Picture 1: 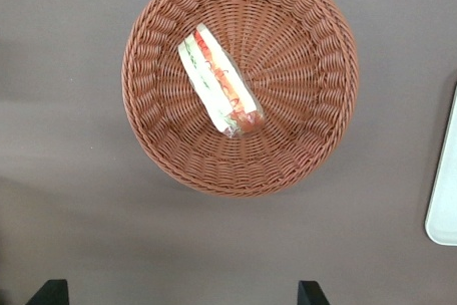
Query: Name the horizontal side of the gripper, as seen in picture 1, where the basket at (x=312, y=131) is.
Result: right
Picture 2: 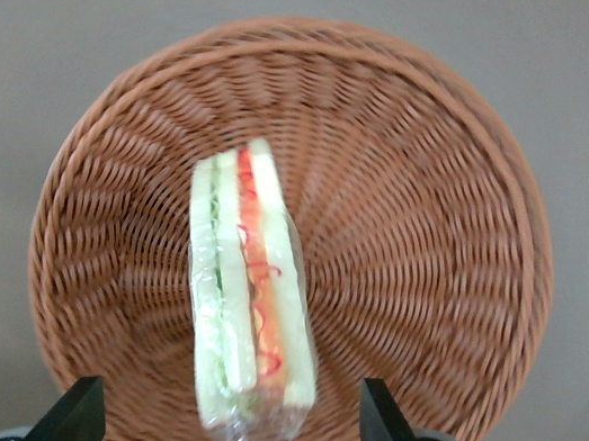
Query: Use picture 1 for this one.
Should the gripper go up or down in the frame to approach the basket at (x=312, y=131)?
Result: up
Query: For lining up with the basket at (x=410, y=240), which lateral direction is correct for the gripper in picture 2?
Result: right
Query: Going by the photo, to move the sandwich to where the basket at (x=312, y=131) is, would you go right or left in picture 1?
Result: right
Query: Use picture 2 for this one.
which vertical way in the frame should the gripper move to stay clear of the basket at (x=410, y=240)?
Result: down
